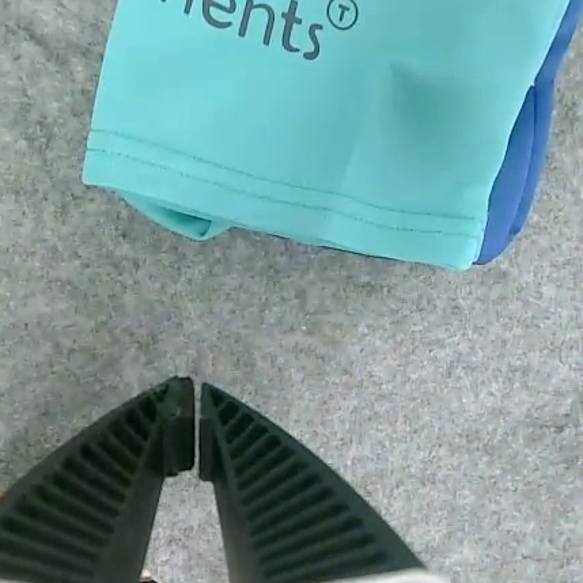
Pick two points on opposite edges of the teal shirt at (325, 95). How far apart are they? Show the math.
True size ≈ 16.3 cm
Edges: (103, 70), (549, 122)
Apparent size = sqrt((549 - 103)^2 + (122 - 70)^2) = 449 px
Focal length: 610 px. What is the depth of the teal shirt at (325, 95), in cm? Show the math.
Depth = focal length * true size / apparent size = 610 * 16.3 / 449 = 22.1 cm
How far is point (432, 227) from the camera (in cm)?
21.6
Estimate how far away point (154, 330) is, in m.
0.255
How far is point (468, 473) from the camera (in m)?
0.293
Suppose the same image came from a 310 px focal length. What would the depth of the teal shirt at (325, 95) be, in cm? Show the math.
Depth = focal length * true size / apparent size = 310 * 16.3 / 449 = 11.3 cm
